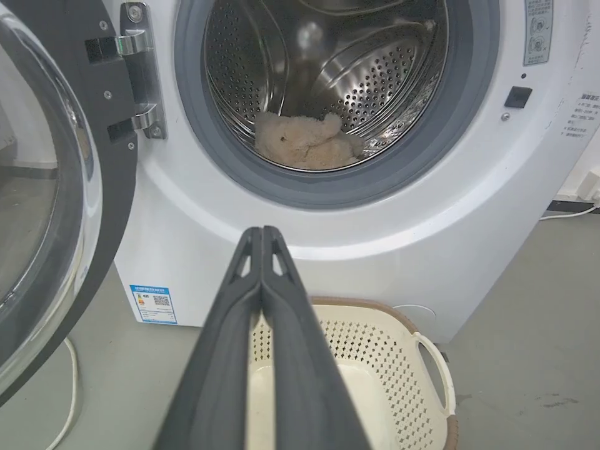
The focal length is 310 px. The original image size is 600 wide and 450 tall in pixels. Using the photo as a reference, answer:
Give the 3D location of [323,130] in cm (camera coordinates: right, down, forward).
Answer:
(4.2, -17.4, 56.4)

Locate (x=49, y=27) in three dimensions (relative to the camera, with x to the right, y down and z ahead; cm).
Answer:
(-18.7, -14.8, 19.9)

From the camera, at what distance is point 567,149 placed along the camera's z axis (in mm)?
365

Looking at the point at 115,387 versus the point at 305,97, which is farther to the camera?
the point at 305,97

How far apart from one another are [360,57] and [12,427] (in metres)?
0.94

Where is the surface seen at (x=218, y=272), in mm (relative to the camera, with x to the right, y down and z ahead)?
(-133, 78, 485)

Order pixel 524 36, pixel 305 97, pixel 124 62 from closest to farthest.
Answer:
1. pixel 124 62
2. pixel 524 36
3. pixel 305 97

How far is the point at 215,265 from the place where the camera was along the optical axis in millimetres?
476

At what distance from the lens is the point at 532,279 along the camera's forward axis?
32.75 inches

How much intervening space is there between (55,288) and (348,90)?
2.209ft

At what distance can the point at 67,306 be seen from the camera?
0.688 ft

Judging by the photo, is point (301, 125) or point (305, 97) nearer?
point (301, 125)

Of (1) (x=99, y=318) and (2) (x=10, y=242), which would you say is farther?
(1) (x=99, y=318)

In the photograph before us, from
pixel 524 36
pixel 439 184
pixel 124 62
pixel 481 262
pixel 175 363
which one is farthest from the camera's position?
pixel 175 363

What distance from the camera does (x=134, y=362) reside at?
0.54 metres

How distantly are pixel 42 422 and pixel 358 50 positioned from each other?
909 mm

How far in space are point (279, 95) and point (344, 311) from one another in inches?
19.09

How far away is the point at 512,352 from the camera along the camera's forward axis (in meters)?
0.65

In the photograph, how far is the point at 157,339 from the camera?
581 mm

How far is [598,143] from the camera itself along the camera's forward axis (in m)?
0.95

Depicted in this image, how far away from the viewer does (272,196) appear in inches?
16.63

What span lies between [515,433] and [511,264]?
1.510 feet

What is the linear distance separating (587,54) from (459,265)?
29.4 centimetres
